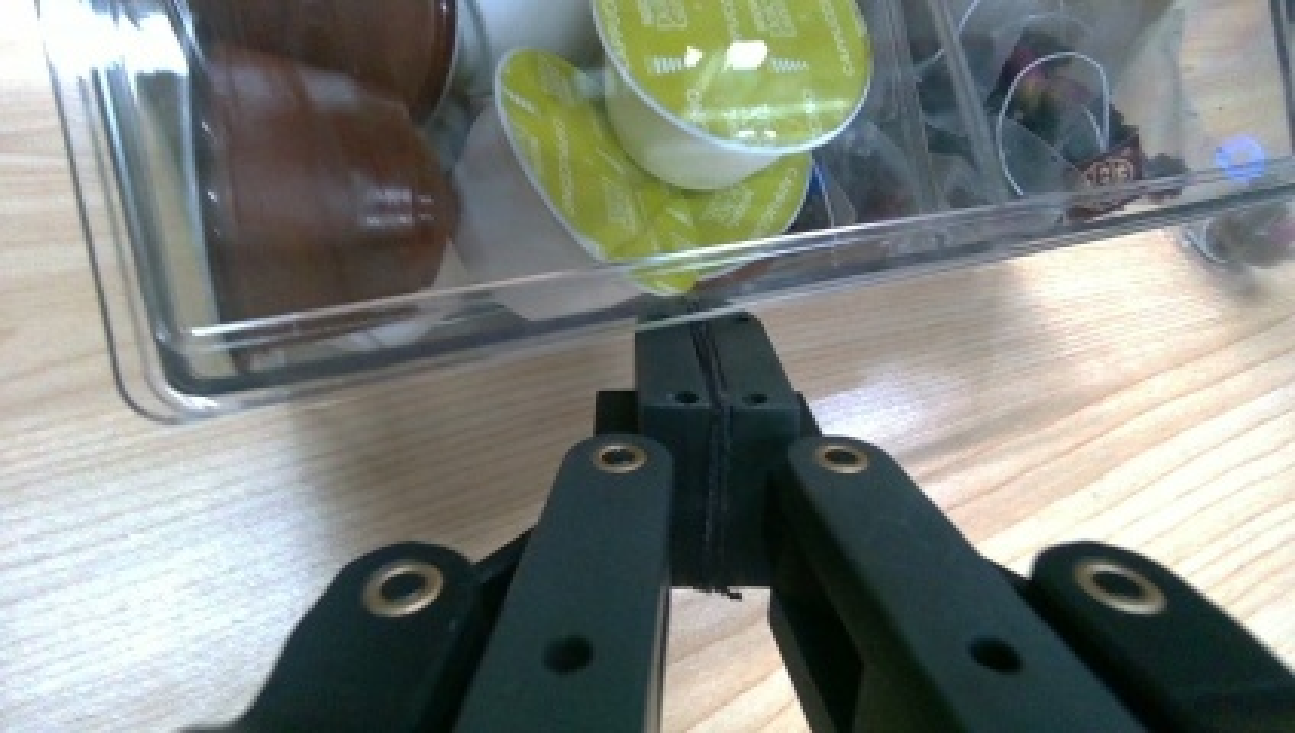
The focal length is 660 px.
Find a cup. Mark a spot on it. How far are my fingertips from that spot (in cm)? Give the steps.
Where the fingertips would meet: pixel (707, 404), depth ≈ 11.2 cm
Cup: pixel (740, 77), depth ≈ 11.2 cm
Forward = object depth − fingertip depth = 11.2 − 11.2 = 0.0 cm
Right of the fingertips ≈ 0.6 cm
Down from the fingertips ≈ -5.6 cm
Distance = √(forward² + right² + down²) = √(0.0² + 0.6² + (-5.6)²) = 5.6 cm
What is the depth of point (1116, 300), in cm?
25.6
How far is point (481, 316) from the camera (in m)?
0.107
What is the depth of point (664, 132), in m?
0.111
